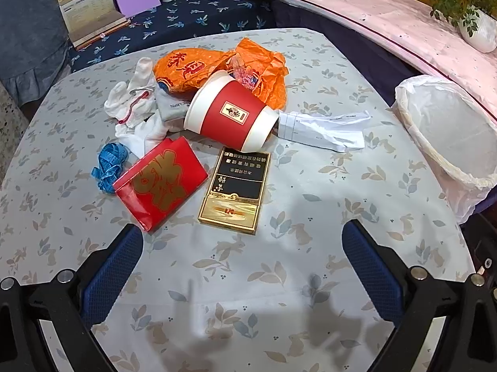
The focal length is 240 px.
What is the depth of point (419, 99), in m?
0.383
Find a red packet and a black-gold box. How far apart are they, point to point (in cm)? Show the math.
Red packet: pixel (163, 179), depth: about 23.4 cm
Black-gold box: pixel (231, 204), depth: about 23.4 cm
Difference in the image plane: about 7.2 cm
Depth difference = 23.4 - 23.4 = 0.0 cm
Distance = sqrt(difference in the image plane^2 + depth difference^2) = sqrt(7.2^2 + 0.0^2) = 7.2 cm
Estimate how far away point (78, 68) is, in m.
0.545
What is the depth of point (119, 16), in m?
0.692
